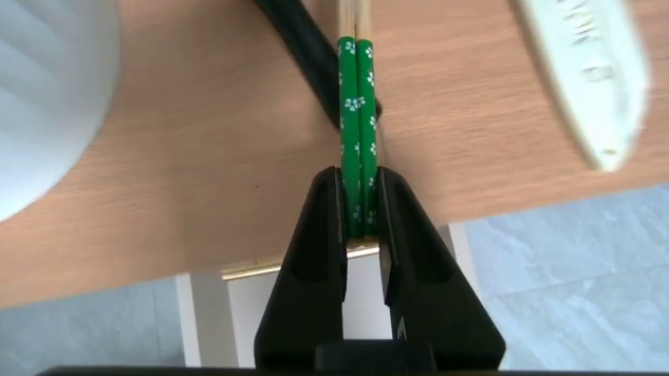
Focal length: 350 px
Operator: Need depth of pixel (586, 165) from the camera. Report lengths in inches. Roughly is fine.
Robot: Approx. 5 in.
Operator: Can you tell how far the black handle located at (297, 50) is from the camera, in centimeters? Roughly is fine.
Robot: Approx. 14 cm.
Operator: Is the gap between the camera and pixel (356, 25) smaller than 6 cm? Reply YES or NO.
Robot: NO.
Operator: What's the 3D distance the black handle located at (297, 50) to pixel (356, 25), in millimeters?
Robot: Approx. 28 mm.
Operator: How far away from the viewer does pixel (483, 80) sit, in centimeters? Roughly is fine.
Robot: Approx. 14 cm.
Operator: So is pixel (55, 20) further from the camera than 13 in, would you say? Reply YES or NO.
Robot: NO.
